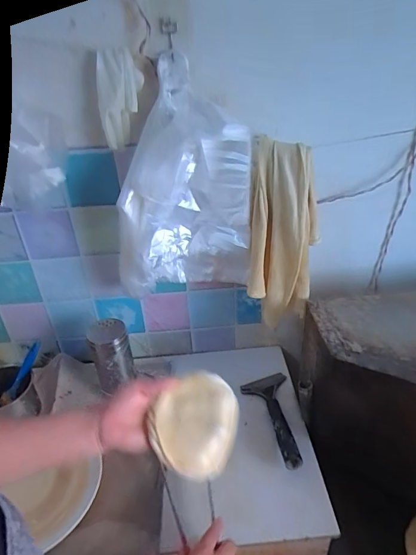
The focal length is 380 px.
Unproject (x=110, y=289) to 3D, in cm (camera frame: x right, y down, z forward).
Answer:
(-20.5, 2.6, 81.1)

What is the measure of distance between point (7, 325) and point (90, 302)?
0.201m

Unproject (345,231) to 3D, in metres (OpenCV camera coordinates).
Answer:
(0.272, -0.092, 0.763)

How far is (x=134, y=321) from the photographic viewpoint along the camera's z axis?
85.8 centimetres

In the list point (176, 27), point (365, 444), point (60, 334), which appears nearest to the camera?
point (176, 27)

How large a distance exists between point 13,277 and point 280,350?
0.608m

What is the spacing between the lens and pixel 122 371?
769mm

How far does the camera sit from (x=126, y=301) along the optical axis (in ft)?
2.761

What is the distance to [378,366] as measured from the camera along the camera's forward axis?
0.546m

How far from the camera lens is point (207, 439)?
0.464m

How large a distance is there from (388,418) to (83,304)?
24.28 inches

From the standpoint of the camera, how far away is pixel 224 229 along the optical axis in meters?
0.695

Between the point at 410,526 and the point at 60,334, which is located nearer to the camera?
the point at 410,526

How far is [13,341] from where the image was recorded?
35.03 inches

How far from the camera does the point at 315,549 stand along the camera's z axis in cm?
60.0

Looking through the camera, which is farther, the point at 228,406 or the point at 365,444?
the point at 365,444

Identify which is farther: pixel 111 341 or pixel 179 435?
pixel 111 341

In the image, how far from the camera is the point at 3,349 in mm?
893

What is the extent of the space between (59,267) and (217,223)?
34.3 cm

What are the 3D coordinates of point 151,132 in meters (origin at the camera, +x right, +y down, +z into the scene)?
(-0.093, -0.238, 0.631)

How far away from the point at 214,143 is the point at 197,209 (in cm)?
14.5

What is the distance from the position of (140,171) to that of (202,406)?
15.43 inches

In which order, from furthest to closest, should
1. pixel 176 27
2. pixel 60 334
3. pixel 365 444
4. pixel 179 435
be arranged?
pixel 60 334
pixel 365 444
pixel 176 27
pixel 179 435
